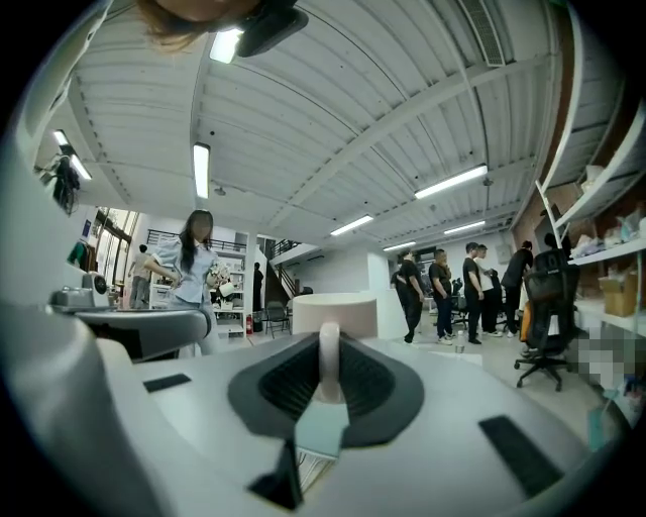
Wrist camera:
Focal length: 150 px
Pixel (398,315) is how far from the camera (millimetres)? Approx. 512 millimetres.
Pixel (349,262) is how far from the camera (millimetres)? Approx. 6094 millimetres.
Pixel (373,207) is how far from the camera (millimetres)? Approx. 3619 millimetres.
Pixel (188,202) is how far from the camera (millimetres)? Approx. 2798 millimetres.
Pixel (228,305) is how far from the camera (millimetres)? Approx. 2980 millimetres.
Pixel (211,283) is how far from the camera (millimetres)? Approx. 1061 millimetres.
